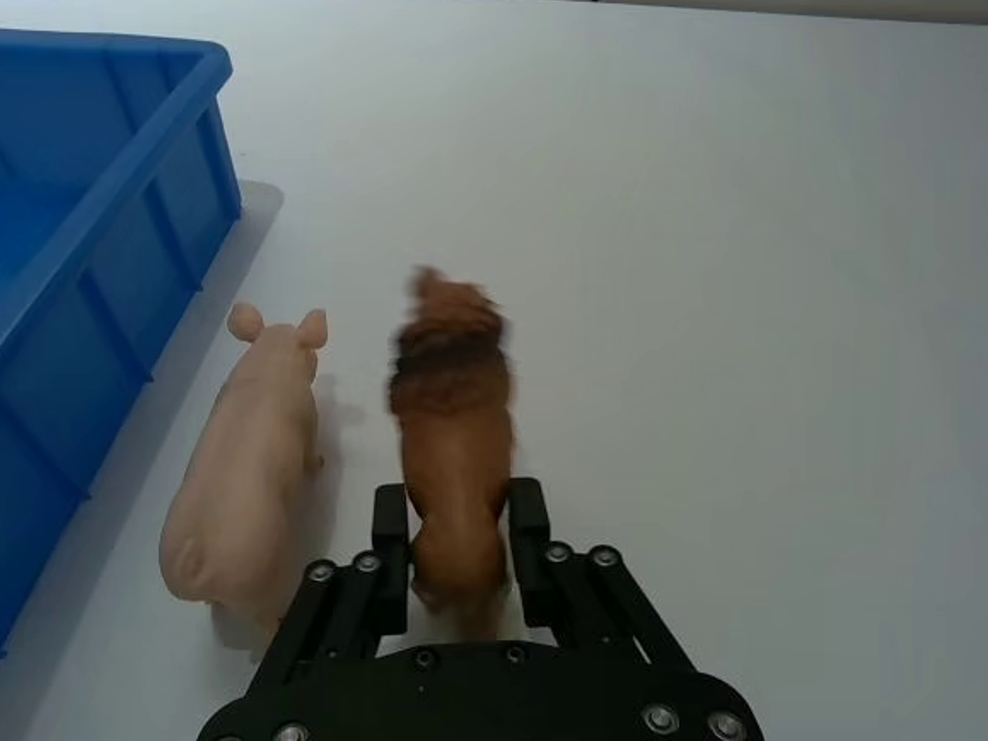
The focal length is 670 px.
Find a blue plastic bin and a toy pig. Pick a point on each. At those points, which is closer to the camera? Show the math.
Blue plastic bin: pixel (19, 373), depth ≈ 17.1 cm
Toy pig: pixel (227, 536), depth ≈ 15.1 cm
Comparison: 15.1 < 17.1
Closer: toy pig
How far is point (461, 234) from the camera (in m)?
0.297
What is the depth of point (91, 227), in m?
0.193
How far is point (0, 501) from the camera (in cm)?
17.2
